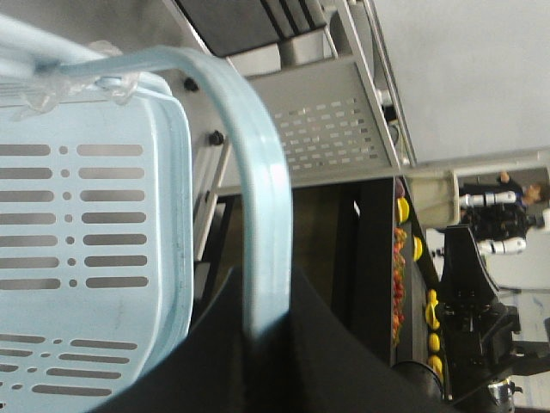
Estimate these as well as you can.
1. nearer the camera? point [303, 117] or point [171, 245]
Point [171, 245] sits closer.
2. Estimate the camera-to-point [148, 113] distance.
About 28.7 cm.
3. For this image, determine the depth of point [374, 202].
Depth: 134.0 cm.
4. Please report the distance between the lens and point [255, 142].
9.4 cm from the camera.
